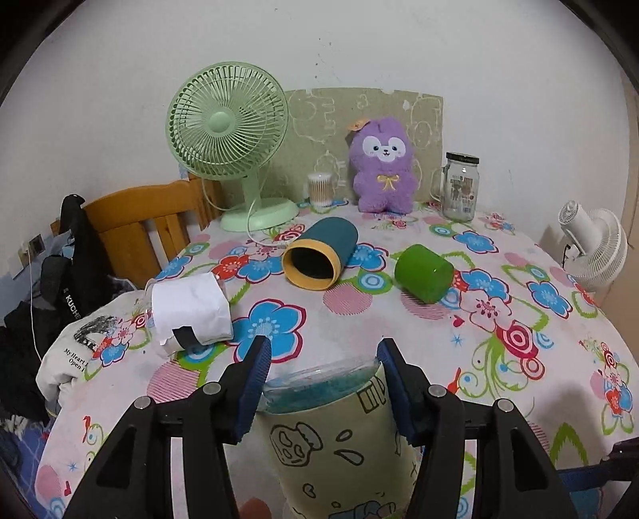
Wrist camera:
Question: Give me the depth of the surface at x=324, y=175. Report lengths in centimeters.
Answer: 52.0 centimeters.

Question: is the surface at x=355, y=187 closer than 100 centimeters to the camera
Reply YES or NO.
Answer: YES.

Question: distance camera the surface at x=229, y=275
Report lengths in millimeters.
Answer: 323 millimeters.

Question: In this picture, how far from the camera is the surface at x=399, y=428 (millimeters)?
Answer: 78 millimeters.

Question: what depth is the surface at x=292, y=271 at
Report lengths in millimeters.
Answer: 295 millimeters.

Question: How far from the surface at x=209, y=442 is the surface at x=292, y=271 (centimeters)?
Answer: 24.9 centimeters.

